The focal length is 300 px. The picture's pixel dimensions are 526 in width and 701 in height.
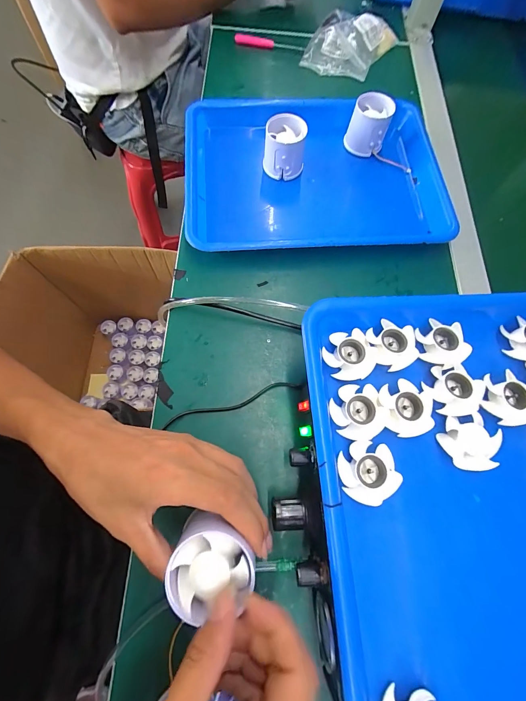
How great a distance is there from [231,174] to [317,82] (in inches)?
9.63

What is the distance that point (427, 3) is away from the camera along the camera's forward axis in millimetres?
528

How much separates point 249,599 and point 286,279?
1.012ft

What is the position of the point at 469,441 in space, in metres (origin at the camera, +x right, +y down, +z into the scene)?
(0.162, 0.072, 0.237)

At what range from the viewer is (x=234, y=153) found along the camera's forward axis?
17.19 inches

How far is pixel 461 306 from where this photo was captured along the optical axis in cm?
27.5

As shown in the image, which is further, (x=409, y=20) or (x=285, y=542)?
(x=409, y=20)

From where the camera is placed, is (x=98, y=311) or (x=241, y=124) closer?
(x=241, y=124)

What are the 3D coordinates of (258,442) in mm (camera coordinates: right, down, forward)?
(-4, 94, 305)

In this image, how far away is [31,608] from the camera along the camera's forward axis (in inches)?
10.74

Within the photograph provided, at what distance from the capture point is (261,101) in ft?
1.403

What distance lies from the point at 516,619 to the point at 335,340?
0.239 meters

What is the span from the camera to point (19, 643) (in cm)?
25.6

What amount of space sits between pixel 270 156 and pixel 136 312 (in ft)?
2.543

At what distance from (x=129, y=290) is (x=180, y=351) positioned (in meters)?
0.657

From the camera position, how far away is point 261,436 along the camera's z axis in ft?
1.007

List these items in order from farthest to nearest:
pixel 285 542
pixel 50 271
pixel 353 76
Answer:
pixel 50 271
pixel 353 76
pixel 285 542

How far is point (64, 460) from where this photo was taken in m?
0.207

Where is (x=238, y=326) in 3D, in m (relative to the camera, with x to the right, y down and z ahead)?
(-0.028, -0.027, 0.346)

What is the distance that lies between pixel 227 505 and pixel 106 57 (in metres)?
0.822

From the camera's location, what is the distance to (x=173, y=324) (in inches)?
13.41

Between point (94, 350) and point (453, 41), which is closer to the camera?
point (453, 41)

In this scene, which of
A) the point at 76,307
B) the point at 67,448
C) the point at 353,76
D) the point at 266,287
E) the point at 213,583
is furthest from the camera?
the point at 76,307
